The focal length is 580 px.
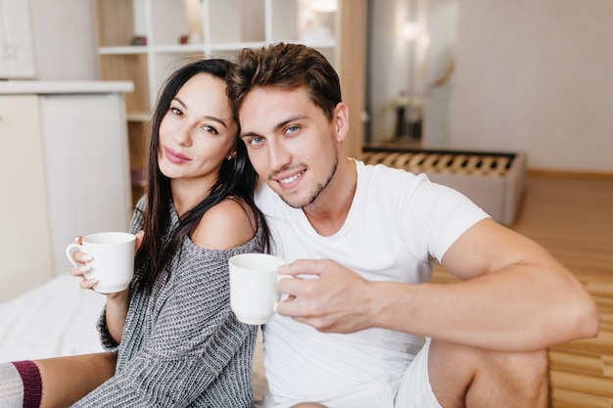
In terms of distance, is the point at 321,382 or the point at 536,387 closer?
the point at 536,387

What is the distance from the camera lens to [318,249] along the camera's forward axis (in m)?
1.19

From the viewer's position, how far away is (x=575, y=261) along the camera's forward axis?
10.2 ft

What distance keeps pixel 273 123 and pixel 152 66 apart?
233 centimetres

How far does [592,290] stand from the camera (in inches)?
106

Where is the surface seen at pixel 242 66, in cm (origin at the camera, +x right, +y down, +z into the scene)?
(-13, -27, 112)

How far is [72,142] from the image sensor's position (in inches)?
103

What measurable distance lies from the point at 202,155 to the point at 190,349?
39cm

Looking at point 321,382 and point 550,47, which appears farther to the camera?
point 550,47

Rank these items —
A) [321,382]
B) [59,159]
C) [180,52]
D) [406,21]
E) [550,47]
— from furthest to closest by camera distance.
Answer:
[406,21] > [550,47] > [180,52] > [59,159] > [321,382]

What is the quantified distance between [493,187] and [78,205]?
250 cm

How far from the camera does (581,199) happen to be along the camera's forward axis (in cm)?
477

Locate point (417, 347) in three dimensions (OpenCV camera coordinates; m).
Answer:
(0.25, 0.32, 1.28)

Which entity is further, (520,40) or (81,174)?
(520,40)

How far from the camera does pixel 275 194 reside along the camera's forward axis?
1.27m

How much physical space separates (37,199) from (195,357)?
5.63ft

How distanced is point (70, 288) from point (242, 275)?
55.8 inches

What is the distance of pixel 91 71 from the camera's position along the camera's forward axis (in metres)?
3.47

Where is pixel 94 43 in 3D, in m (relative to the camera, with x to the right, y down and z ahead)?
(-1.27, -0.96, 3.46)

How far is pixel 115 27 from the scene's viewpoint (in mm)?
3482

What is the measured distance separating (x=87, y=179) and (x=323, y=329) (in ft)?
7.11

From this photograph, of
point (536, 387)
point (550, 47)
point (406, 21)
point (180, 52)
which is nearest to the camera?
point (536, 387)

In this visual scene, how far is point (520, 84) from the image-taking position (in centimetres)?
589
